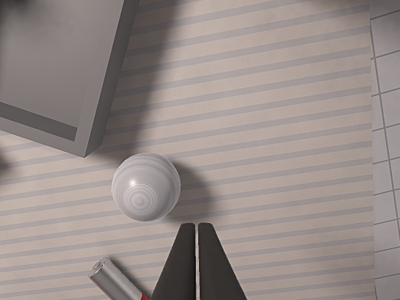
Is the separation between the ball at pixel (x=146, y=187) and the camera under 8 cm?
Nope
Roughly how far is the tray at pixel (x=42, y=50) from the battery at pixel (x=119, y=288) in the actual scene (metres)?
0.171 m
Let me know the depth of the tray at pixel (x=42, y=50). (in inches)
6.9 in
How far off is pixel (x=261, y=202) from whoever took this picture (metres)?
0.204 m
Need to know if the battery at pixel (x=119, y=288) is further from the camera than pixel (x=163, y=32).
Yep
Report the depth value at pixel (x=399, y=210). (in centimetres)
20.5 cm
